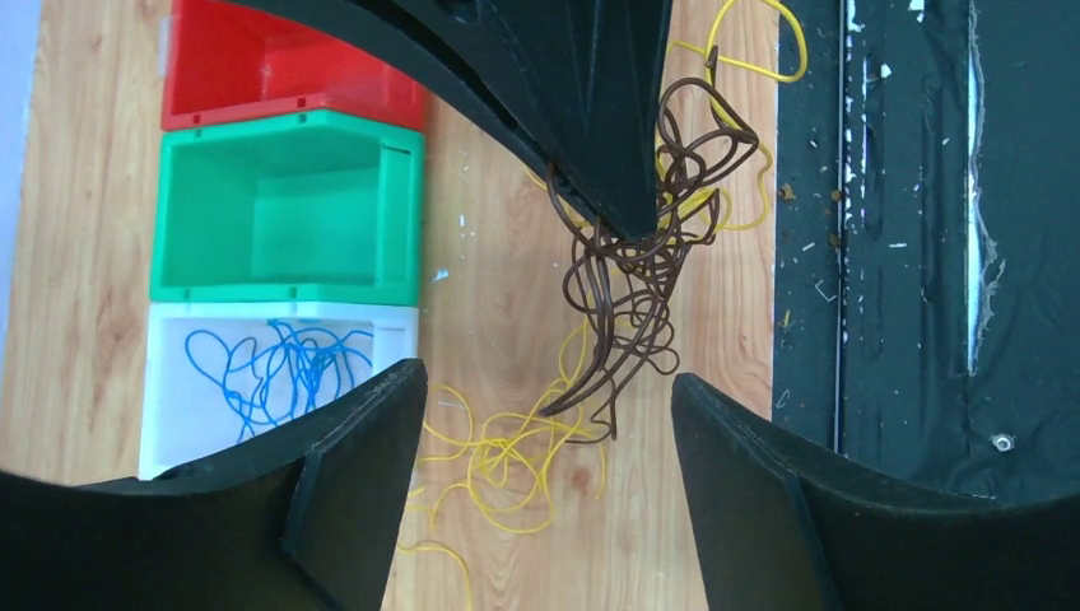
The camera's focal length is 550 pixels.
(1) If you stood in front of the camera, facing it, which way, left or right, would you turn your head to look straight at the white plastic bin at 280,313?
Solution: Right
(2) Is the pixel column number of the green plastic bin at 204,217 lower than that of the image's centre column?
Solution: Yes
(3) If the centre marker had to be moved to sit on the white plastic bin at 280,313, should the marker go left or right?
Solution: Left
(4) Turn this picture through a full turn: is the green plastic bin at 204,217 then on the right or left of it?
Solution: Left
